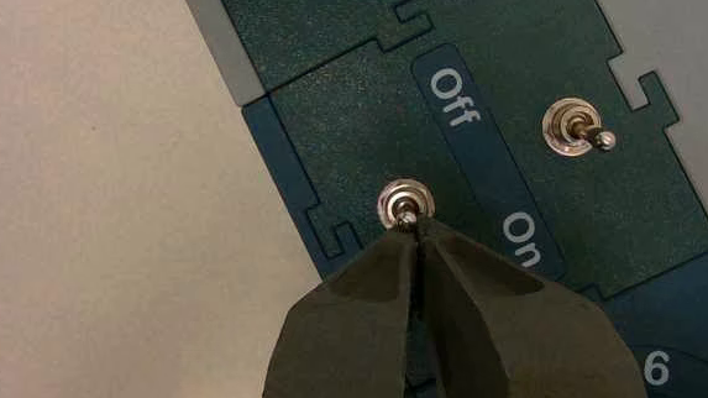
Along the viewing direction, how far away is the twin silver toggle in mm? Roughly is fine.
148
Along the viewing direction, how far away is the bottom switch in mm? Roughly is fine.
157
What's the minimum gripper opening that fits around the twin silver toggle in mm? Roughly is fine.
16
